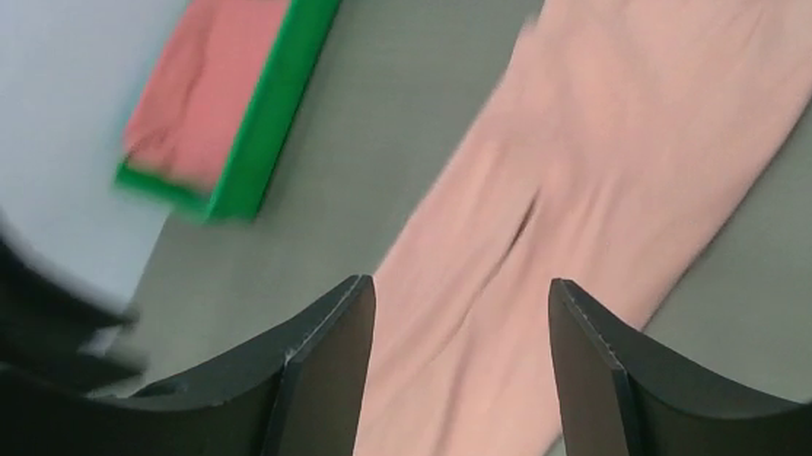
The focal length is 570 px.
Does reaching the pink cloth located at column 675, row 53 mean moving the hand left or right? right
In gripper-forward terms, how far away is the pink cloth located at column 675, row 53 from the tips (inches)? around 11.4 in
